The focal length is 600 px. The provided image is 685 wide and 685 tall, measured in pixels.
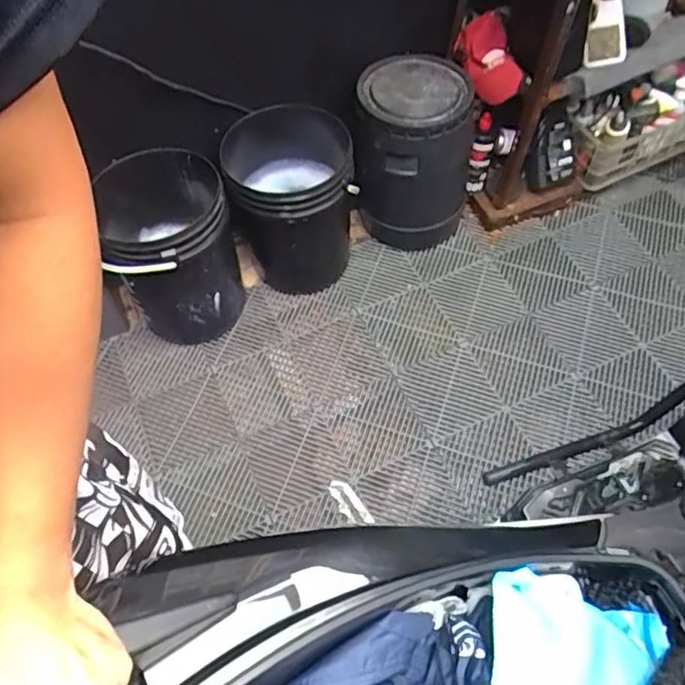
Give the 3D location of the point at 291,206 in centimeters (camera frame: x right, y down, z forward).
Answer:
(-10.7, -28.6, 126.4)

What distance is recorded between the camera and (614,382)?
1438 millimetres

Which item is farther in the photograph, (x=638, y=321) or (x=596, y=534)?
(x=638, y=321)

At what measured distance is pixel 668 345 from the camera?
1482 mm

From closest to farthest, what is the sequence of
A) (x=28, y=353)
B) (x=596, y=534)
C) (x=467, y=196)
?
1. (x=28, y=353)
2. (x=596, y=534)
3. (x=467, y=196)

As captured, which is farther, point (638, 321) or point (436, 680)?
point (638, 321)

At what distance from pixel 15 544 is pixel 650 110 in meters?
1.638

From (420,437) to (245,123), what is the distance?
828 millimetres

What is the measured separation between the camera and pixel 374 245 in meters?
1.675

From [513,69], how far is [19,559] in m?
1.297

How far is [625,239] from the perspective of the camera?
1625mm

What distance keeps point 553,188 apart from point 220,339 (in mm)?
986

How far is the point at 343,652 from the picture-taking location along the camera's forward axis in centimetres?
50.4

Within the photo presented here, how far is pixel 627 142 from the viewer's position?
4.961 ft

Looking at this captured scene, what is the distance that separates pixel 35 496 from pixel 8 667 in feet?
0.328

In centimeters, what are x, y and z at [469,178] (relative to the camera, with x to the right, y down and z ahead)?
(35.3, -45.8, 167.0)

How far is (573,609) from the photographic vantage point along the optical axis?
23.48 inches

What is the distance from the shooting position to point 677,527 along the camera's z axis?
2.465ft

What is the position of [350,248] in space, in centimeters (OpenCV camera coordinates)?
(2.2, -26.6, 168.8)

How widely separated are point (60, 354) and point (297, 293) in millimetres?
1258

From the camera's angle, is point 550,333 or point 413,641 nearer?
point 413,641

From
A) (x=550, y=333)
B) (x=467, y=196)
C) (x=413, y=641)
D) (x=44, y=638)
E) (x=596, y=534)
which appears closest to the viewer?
(x=44, y=638)

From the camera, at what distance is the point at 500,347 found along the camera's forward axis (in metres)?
1.504
